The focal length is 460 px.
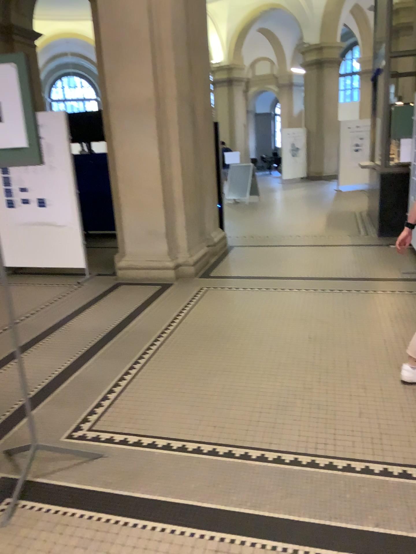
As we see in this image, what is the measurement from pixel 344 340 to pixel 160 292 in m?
2.03

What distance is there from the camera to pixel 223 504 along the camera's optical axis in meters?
1.90

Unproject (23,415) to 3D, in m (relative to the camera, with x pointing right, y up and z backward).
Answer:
(-1.04, -0.82, -2.61)

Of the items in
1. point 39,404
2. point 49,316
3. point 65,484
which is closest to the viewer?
point 65,484

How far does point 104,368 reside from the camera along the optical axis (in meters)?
3.15

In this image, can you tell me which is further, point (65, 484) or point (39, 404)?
point (39, 404)

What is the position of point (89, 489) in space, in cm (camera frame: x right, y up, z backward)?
(-52, -96, -204)

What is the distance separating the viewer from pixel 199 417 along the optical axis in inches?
99.5

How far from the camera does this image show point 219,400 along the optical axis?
2.69 m

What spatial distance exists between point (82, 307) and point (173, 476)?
2.59 meters

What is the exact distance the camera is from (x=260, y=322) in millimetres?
3803

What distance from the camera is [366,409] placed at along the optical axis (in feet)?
8.25

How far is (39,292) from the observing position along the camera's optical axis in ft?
16.3

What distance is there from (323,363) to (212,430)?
1010 mm

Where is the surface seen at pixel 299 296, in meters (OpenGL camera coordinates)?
(0.87, -0.24, -4.38)

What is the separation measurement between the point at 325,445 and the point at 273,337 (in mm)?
1321

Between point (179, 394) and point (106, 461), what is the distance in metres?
0.67

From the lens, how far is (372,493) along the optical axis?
1.92 meters

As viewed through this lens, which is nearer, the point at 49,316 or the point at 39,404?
the point at 39,404

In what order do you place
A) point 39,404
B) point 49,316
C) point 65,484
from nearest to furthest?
point 65,484, point 39,404, point 49,316

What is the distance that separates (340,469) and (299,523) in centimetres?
38

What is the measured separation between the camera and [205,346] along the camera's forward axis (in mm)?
3406
